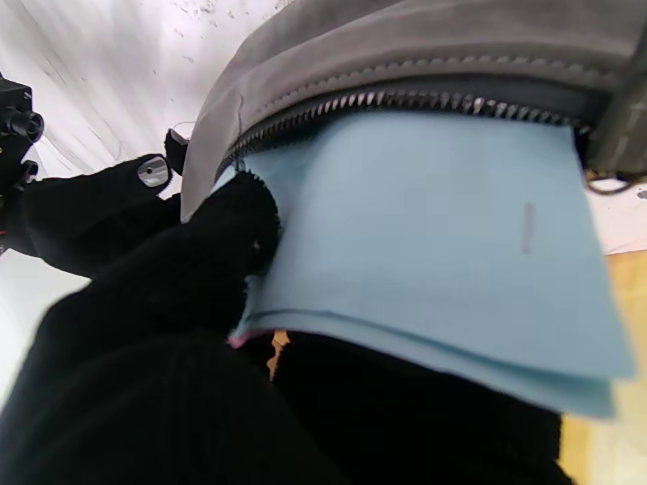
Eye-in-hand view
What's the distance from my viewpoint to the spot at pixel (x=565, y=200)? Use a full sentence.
From the lens, the spot at pixel (x=565, y=200) is about 95 millimetres away.

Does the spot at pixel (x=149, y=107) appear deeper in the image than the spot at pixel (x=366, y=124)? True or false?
true

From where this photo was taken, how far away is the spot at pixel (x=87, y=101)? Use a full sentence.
From the viewpoint of this photo, the spot at pixel (x=87, y=101) is 382 millimetres away.

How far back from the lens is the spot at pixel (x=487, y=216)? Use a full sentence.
The distance between the lens and the spot at pixel (x=487, y=216) is 97 millimetres.

